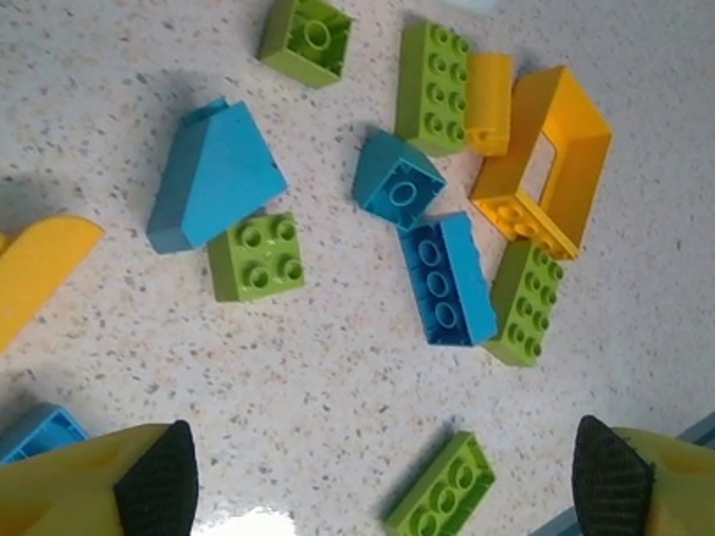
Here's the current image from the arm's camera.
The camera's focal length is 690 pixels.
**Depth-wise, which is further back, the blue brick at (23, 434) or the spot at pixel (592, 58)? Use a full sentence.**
For the blue brick at (23, 434) versus the spot at pixel (592, 58), the deeper object is the spot at pixel (592, 58).

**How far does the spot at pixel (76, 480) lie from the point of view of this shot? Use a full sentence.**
The depth at the spot at pixel (76, 480) is 75 mm.

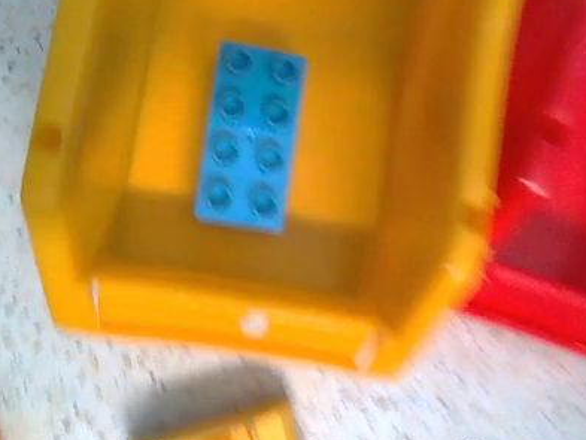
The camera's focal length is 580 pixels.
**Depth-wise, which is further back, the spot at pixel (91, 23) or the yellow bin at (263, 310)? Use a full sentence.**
For the spot at pixel (91, 23) versus the yellow bin at (263, 310), the deeper object is the yellow bin at (263, 310).

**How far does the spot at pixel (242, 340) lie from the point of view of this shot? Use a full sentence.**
The depth at the spot at pixel (242, 340) is 193 mm.

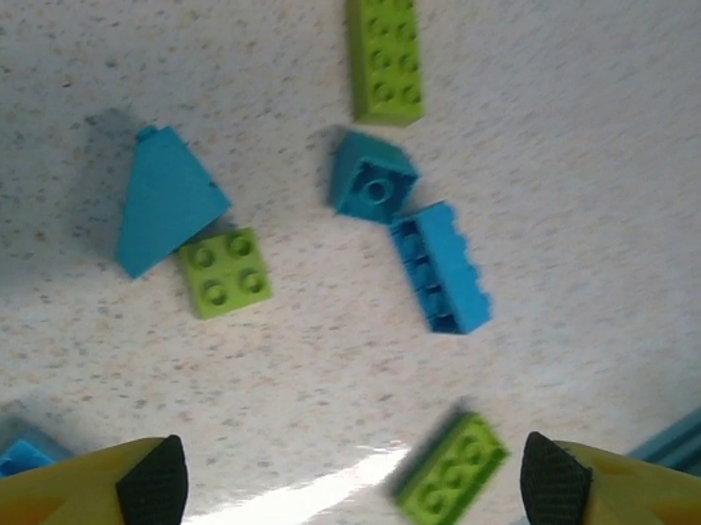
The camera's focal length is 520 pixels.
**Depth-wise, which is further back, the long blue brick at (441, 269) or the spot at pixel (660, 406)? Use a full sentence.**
For the long blue brick at (441, 269) versus the spot at pixel (660, 406), the deeper object is the spot at pixel (660, 406).

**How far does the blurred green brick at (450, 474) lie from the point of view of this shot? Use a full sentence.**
The depth at the blurred green brick at (450, 474) is 259 mm.

